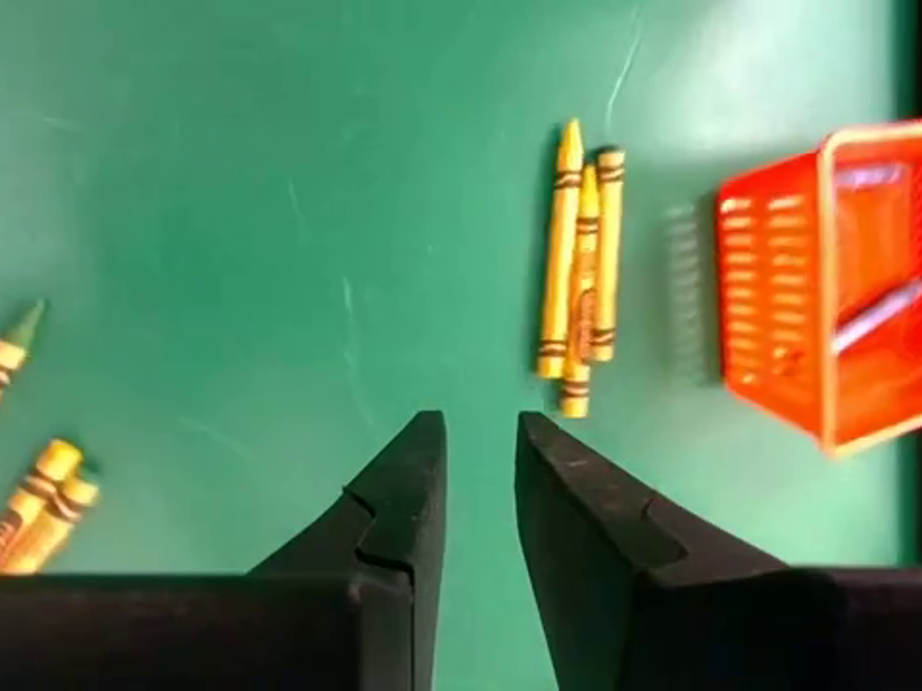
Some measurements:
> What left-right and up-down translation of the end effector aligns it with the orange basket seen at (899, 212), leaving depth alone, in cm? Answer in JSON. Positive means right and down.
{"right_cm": 21.7, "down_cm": -0.8}
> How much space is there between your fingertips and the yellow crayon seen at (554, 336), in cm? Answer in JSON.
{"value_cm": 12.5}
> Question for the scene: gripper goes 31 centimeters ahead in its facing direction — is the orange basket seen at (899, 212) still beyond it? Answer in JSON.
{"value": false}
